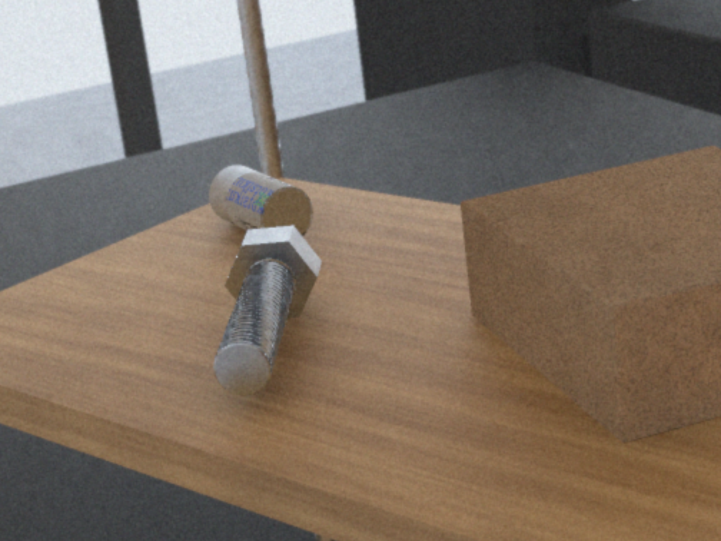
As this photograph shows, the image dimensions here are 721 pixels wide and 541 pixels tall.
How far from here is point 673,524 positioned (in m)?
0.443

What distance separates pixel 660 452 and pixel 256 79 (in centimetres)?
35.8

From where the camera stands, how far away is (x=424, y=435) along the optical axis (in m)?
0.513

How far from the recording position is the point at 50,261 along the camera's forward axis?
148.5cm

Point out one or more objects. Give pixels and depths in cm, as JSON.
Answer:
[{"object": "bolt", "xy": [263, 305], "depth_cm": 57.0}, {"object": "box", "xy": [673, 288], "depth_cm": 48.2}, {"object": "battery", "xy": [259, 201], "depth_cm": 69.4}]

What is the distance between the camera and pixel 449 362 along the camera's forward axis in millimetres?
564

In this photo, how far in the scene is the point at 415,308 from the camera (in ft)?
2.017

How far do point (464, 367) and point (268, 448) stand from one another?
81 mm

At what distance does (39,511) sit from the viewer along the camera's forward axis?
1.024 meters

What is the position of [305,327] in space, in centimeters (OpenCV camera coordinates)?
(-2.1, 2.1, 61.1)

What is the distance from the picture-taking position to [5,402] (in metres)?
0.596

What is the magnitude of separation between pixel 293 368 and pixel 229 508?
440mm

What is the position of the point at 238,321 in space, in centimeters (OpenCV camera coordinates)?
(-4.2, 1.7, 55.8)

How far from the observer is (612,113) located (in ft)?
5.650
